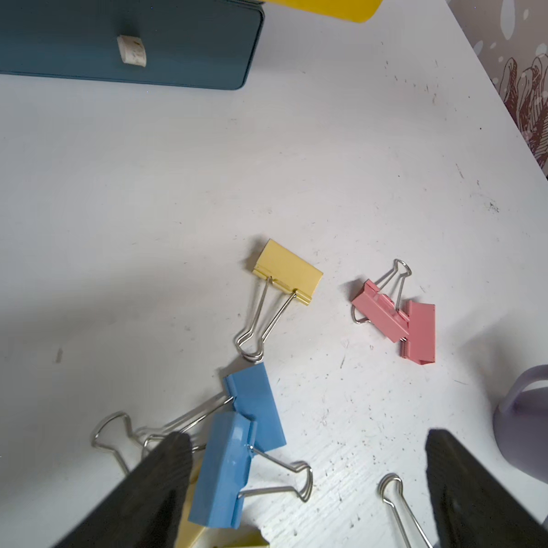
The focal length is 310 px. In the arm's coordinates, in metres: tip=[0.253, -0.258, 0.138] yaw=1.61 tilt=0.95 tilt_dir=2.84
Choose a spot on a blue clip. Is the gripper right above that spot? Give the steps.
Blue clip: at (246, 385)
Where the gripper would land: (236, 426)
Offset right in the image ≈ 0.009 m
Offset up in the image ≈ 0.022 m
Image right, in the arm's axes = (cos(yaw), sin(yaw)) = (cos(1.61), sin(1.61)) = (-0.039, 0.999)
Image up, in the arm's axes = (-sin(yaw), cos(yaw)) = (-0.999, -0.039)
Move = offset right × image right + offset up × image up = 0.009 × (-0.039, 0.999) + 0.022 × (-0.999, -0.039) = (-0.022, 0.008) m
New position = tip + move = (0.253, -0.258) + (-0.022, 0.008) = (0.231, -0.250) m
Distance to move = √((-0.022)² + 0.008²) = 0.023 m
Lined up (within 0.02 m)? 0.023 ≥ 0.02, so no
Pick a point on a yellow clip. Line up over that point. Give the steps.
Yellow clip: at (280, 265)
Where the gripper would land: (236, 426)
Offset right in the image ≈ 0.027 m
Offset up in the image ≈ 0.104 m
Image right, in the arm's axes = (cos(yaw), sin(yaw)) = (cos(1.61), sin(1.61)) = (-0.039, 0.999)
Image up, in the arm's axes = (-sin(yaw), cos(yaw)) = (-0.999, -0.039)
Move = offset right × image right + offset up × image up = 0.027 × (-0.039, 0.999) + 0.104 × (-0.999, -0.039) = (-0.105, 0.023) m
New position = tip + move = (0.253, -0.258) + (-0.105, 0.023) = (0.148, -0.235) m
Distance to move = √((-0.105)² + 0.023²) = 0.107 m
Lined up to begin with (within 0.02 m)? 0.107 ≥ 0.02, so no
